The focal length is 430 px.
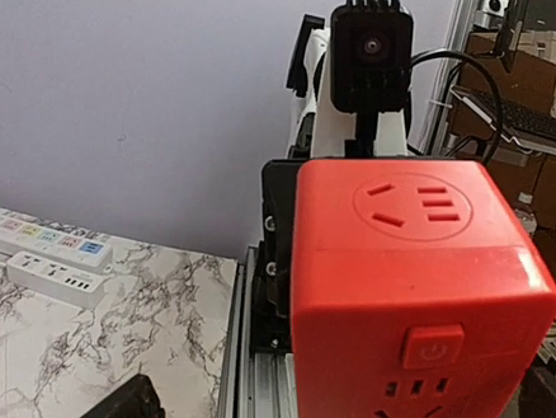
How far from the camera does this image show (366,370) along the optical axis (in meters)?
0.09

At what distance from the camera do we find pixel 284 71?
0.74 metres

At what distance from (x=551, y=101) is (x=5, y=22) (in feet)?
7.93

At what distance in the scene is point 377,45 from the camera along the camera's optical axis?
0.586ft

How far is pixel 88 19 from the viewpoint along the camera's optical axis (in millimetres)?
701

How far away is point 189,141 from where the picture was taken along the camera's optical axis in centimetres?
78.3

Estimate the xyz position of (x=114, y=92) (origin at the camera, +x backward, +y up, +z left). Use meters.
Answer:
(-0.750, 0.212, 0.311)

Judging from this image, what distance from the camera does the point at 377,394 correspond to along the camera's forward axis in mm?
96

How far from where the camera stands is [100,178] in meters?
0.80

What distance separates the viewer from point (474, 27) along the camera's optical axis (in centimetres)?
69.0

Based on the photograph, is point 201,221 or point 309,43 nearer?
point 309,43

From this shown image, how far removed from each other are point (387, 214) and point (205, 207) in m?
0.74

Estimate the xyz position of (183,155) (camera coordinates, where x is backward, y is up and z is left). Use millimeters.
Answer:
(-792, 98, 179)

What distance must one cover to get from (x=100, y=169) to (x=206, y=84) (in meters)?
0.27

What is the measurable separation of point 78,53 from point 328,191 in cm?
78.3

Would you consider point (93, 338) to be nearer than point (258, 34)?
Yes

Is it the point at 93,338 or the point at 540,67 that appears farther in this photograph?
the point at 540,67
